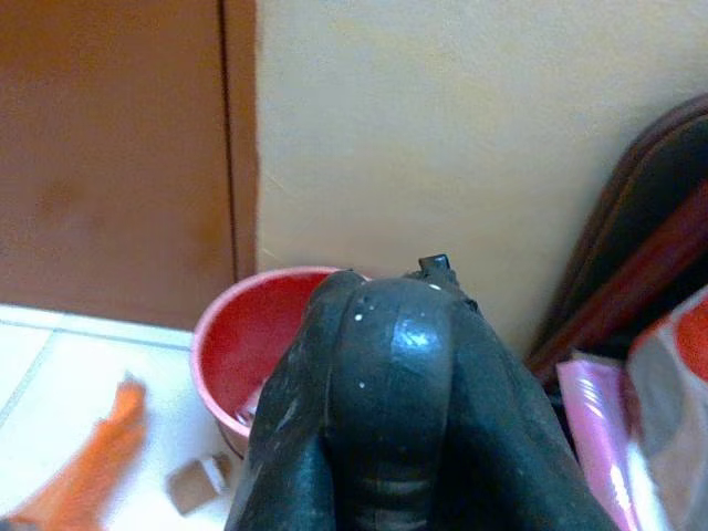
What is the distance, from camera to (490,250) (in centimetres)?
61.3

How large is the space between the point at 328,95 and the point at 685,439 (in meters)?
0.495

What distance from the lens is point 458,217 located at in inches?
22.73

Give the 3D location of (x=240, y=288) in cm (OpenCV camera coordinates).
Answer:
(-15.0, 3.8, 59.0)

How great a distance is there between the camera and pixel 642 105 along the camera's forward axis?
44.9cm

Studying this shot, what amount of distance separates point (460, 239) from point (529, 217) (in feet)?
0.299

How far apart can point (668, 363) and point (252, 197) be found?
518mm

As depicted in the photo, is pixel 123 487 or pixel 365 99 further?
pixel 123 487

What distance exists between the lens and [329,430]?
5.7 cm

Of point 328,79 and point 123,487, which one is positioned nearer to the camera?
point 328,79

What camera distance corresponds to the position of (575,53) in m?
0.422

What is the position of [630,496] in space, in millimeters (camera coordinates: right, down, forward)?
(282, 242, 452)

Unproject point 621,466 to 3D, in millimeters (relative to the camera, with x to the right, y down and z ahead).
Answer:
(285, 220, 472)

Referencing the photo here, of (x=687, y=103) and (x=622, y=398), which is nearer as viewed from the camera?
(x=687, y=103)

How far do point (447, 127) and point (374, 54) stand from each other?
0.369 ft

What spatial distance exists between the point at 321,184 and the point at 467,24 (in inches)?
9.69

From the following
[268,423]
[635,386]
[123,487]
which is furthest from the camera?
[123,487]

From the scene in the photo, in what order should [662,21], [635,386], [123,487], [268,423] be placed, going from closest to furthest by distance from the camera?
[268,423], [662,21], [635,386], [123,487]

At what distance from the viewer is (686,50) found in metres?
0.411

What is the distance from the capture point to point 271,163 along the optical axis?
553 mm

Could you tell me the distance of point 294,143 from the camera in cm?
52.7

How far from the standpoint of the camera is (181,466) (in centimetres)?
73.1
